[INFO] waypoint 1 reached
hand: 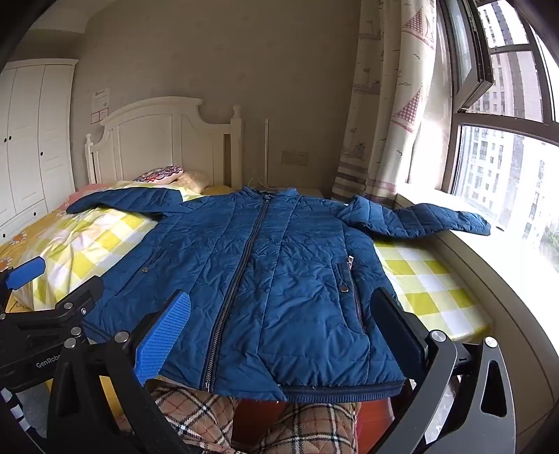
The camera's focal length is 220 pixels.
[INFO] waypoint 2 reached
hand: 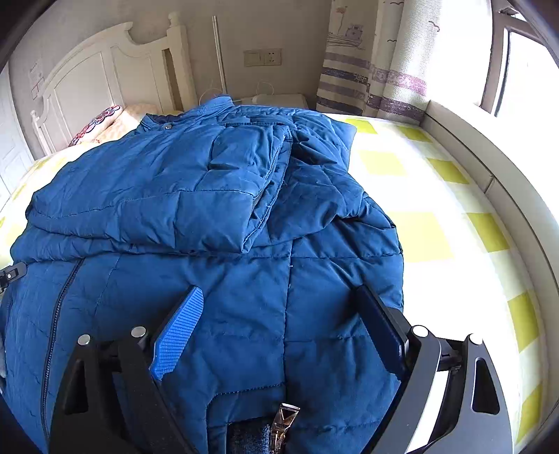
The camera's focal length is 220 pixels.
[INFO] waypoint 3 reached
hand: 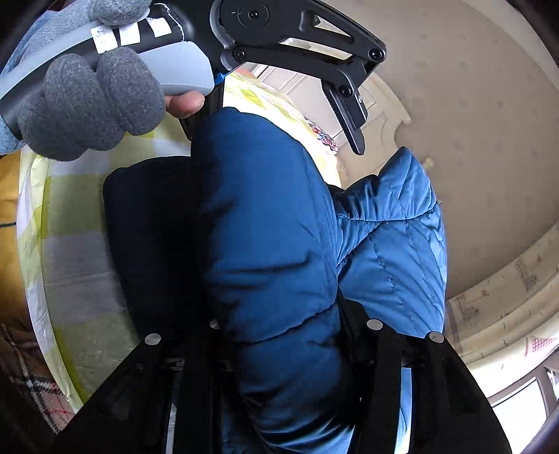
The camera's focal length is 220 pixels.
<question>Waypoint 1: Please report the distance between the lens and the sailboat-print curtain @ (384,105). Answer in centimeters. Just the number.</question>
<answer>61.9</answer>
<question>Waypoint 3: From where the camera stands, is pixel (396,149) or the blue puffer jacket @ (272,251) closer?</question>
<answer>blue puffer jacket @ (272,251)</answer>
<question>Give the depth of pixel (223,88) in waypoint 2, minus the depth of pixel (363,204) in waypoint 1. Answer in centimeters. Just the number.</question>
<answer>25.7</answer>
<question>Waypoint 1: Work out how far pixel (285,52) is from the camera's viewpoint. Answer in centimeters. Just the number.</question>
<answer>104.5</answer>
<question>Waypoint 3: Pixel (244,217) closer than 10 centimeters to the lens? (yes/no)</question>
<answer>yes</answer>
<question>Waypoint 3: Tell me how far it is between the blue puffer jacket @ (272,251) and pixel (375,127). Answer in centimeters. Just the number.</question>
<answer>130.1</answer>
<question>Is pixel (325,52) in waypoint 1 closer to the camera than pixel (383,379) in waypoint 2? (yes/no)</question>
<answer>no</answer>
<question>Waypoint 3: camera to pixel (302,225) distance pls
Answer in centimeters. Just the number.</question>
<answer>8.5</answer>
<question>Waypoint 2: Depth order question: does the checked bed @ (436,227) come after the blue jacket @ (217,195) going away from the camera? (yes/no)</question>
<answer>yes</answer>
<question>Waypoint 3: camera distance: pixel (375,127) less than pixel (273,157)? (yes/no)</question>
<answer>no</answer>
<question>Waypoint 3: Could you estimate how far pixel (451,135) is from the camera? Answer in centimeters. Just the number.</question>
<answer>85.5</answer>
